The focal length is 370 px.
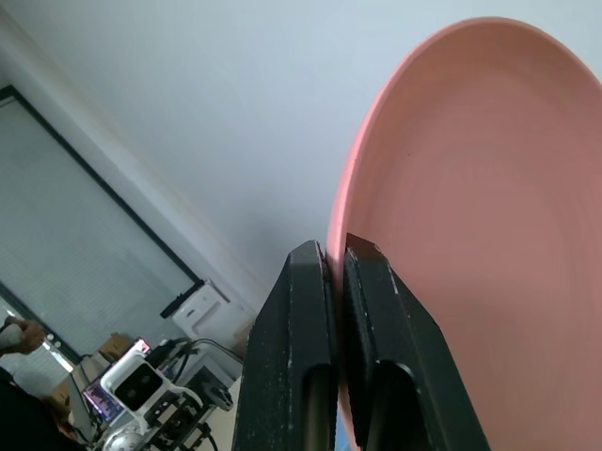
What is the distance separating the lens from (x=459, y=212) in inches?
5.42

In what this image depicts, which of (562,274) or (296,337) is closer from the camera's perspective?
(296,337)

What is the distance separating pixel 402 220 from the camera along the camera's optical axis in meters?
0.124

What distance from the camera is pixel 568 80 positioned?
152mm

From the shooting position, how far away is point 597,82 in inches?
6.01

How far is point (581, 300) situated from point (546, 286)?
20 millimetres

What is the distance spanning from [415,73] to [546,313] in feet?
0.378

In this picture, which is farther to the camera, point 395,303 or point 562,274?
point 562,274

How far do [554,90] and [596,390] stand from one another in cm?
12.3

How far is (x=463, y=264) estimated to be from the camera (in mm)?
135

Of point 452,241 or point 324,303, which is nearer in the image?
point 324,303

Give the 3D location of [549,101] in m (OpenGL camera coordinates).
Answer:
(0.108, 0.052, -0.156)

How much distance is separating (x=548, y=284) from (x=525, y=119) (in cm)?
7.1

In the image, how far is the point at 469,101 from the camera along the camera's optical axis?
5.48 inches

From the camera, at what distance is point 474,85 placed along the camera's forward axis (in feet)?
0.452

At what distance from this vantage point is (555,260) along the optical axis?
16.0cm

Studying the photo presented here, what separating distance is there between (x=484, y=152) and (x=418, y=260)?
0.191 feet

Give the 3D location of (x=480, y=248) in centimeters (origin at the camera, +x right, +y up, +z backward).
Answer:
(7.0, -1.0, -14.1)

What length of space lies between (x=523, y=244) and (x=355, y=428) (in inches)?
4.81

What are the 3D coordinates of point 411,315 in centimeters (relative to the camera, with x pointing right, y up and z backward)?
(2.1, -1.7, -6.7)

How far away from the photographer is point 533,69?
14.7 cm
